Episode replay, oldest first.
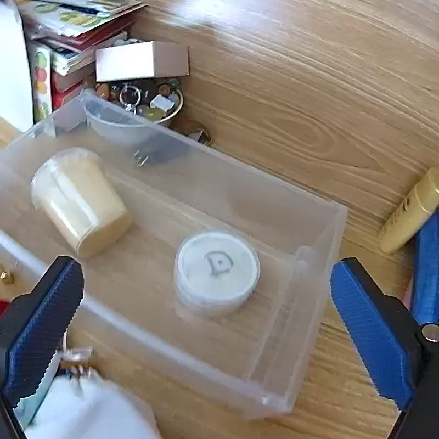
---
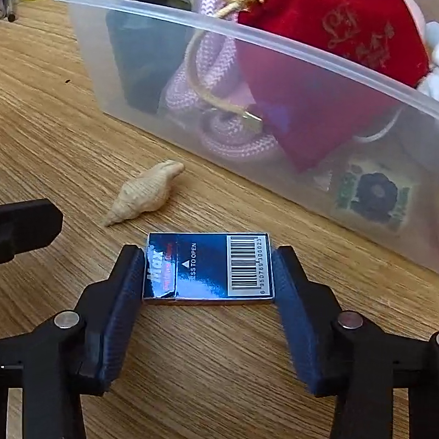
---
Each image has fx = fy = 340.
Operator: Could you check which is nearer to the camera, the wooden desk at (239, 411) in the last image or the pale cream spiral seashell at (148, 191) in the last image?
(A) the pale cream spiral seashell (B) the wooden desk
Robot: (B)
